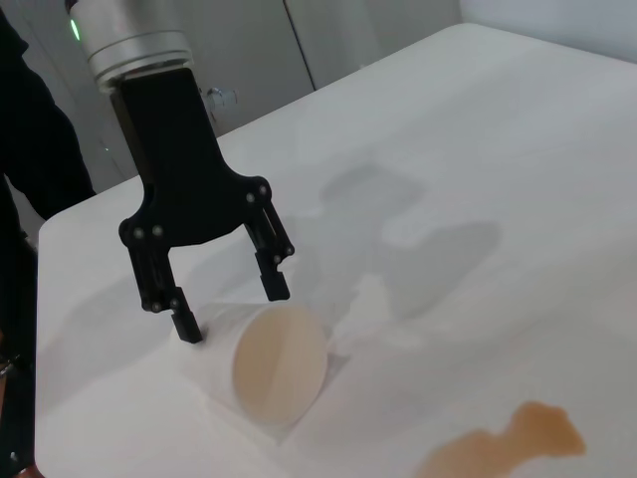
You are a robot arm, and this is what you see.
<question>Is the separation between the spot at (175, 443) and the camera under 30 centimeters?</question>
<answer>nope</answer>
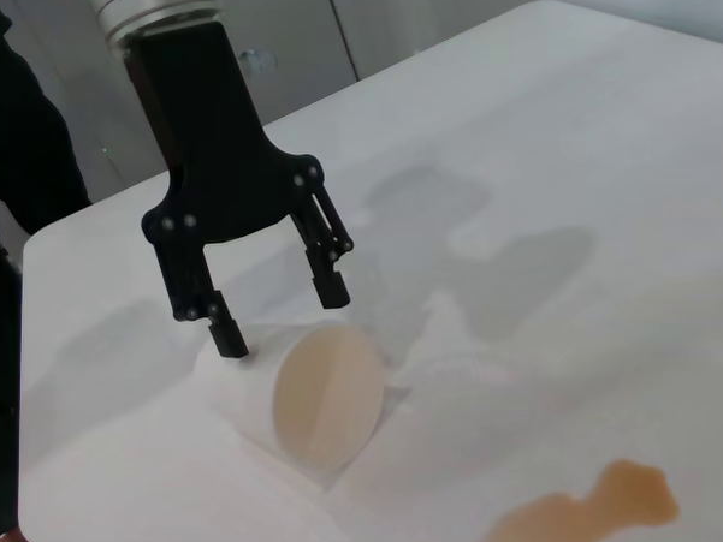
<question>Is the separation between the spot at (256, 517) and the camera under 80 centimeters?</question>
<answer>yep</answer>
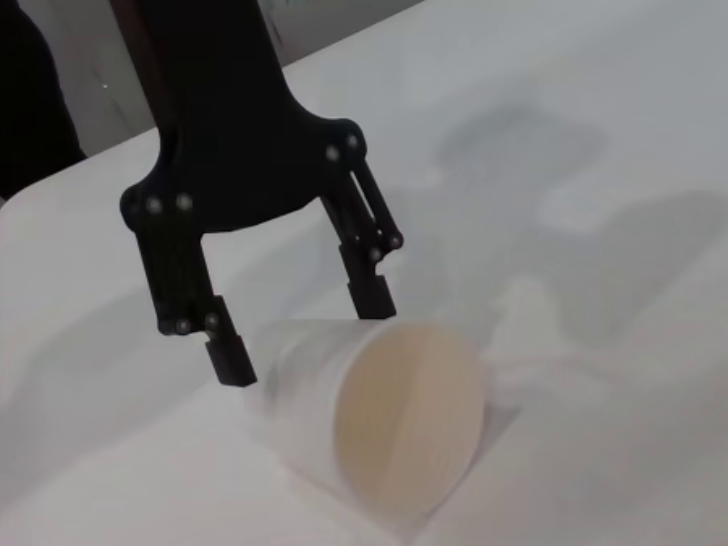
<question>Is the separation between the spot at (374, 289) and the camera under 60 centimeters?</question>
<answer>yep</answer>
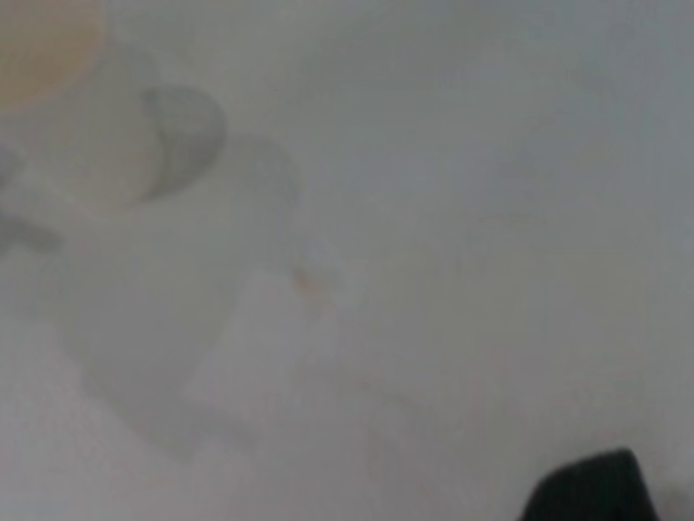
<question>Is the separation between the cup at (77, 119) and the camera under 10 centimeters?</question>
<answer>nope</answer>
